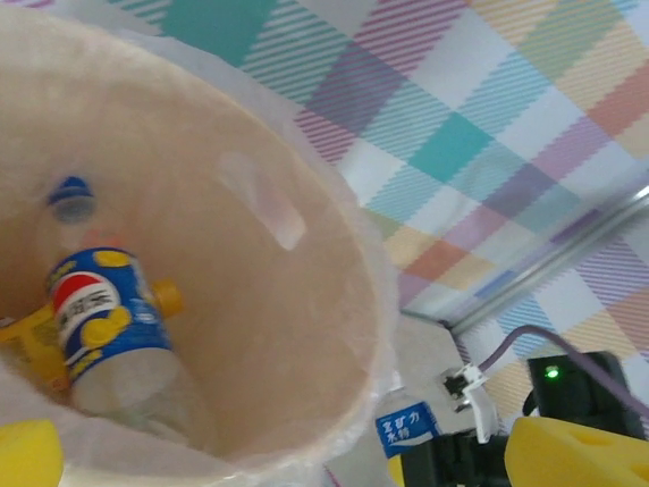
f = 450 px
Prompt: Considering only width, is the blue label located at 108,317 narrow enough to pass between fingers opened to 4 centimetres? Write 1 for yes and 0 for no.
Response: 0

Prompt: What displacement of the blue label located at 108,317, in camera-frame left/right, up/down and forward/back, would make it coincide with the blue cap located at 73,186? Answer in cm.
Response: Left 5.9 centimetres, then up 8.6 centimetres, then forward 8.7 centimetres.

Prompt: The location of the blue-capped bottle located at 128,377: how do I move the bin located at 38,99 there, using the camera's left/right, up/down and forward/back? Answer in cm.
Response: Right 7.4 centimetres, then down 15.7 centimetres, then back 5.2 centimetres.

